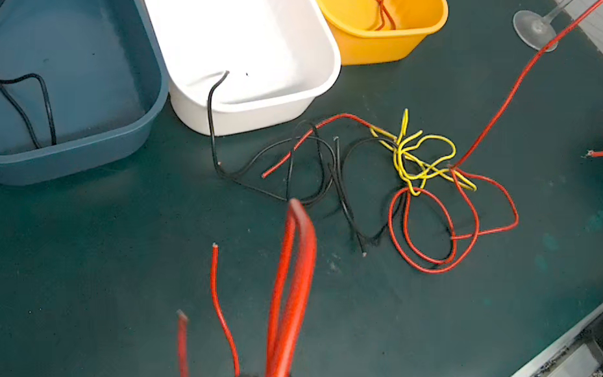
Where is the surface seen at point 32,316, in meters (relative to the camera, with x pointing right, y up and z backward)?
(-0.191, -0.084, -0.297)

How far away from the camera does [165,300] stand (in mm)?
333

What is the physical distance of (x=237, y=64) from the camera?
439 mm

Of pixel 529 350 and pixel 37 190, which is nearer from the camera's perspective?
pixel 37 190

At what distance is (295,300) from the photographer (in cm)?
8.8

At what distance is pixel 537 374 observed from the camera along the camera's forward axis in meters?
0.428

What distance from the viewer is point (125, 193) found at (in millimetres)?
352

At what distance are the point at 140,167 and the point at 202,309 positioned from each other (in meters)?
0.124

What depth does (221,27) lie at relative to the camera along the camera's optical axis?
0.450 m

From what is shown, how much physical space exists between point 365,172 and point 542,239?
0.198 metres

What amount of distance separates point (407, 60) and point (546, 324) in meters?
0.293

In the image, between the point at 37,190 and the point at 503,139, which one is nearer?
the point at 37,190

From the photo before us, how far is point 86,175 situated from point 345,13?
34.6 cm

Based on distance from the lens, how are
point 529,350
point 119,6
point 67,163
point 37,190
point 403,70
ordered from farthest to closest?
1. point 403,70
2. point 529,350
3. point 119,6
4. point 37,190
5. point 67,163

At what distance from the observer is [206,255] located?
0.357 m

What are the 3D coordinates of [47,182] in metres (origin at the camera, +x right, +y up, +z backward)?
(-0.206, 0.005, -0.332)

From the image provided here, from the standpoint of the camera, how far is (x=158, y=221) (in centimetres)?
35.2

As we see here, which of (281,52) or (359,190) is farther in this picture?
(281,52)

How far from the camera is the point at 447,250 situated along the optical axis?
44.1cm

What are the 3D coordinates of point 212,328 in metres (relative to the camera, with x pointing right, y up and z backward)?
(-0.070, -0.099, -0.338)

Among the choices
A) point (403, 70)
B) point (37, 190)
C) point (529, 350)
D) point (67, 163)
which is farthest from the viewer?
point (403, 70)

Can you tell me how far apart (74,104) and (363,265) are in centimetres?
28.8

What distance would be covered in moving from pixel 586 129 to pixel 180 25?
509 millimetres
